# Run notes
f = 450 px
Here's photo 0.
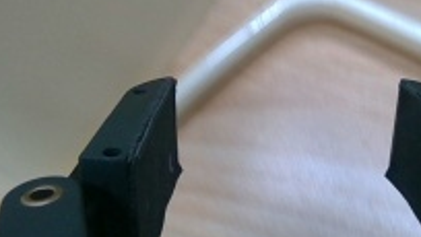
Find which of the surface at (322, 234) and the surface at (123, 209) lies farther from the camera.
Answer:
surface at (322, 234)
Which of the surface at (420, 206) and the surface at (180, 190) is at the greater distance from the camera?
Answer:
surface at (180, 190)
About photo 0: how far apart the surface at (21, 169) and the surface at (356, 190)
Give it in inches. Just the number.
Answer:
4
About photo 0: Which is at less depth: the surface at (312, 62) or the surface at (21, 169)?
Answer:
surface at (21, 169)
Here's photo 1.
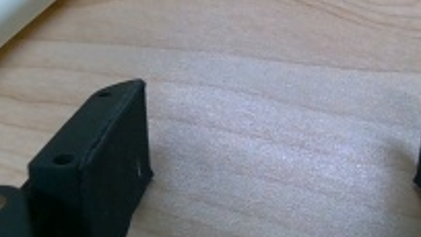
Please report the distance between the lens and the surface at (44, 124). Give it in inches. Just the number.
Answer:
5
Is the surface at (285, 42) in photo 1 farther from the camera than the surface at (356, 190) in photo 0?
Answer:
no
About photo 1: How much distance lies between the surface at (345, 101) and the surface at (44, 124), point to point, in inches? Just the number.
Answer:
3
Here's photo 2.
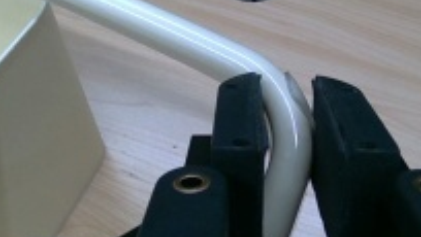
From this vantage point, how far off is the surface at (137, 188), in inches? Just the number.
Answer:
12
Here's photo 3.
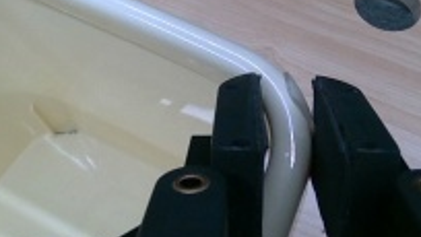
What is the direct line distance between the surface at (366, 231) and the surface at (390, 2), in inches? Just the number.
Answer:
12
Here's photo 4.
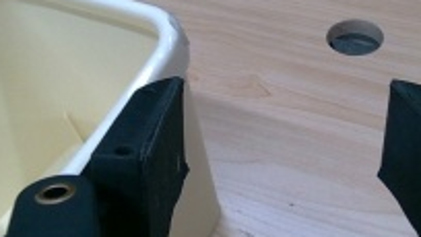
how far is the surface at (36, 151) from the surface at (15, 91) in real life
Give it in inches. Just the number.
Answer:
2
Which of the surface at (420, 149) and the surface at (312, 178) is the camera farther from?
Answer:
surface at (312, 178)
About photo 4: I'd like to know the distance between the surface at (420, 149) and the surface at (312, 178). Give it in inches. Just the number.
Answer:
9
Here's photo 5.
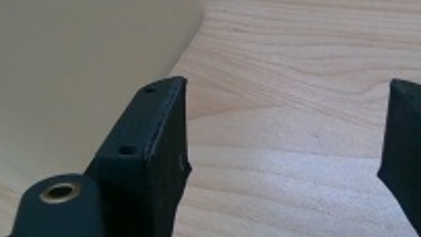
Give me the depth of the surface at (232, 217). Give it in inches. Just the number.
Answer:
7
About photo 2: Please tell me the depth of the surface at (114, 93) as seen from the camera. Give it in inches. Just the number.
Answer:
14
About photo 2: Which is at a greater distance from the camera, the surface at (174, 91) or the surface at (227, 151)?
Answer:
surface at (174, 91)
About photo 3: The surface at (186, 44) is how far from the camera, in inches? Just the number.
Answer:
4
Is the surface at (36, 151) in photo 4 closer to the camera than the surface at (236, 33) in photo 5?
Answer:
no
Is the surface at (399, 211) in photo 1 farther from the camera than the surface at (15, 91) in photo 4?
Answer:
no
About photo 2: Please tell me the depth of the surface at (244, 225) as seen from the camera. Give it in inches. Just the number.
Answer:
3
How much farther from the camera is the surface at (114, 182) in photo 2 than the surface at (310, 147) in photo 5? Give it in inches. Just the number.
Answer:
5
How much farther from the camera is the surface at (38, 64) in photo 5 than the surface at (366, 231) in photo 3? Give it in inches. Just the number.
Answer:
4
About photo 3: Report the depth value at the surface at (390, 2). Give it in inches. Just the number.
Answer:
13
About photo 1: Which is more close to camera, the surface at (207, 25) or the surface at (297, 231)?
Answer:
surface at (297, 231)
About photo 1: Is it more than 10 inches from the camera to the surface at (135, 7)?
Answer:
no
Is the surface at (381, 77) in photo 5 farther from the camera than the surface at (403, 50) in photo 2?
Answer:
no
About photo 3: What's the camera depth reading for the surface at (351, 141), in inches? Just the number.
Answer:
3
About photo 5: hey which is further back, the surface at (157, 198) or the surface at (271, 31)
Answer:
surface at (271, 31)
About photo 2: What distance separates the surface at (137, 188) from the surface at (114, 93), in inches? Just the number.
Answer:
3
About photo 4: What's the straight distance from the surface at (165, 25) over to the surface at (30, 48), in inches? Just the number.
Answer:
5
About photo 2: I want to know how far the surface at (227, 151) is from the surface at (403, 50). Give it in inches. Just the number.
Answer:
13
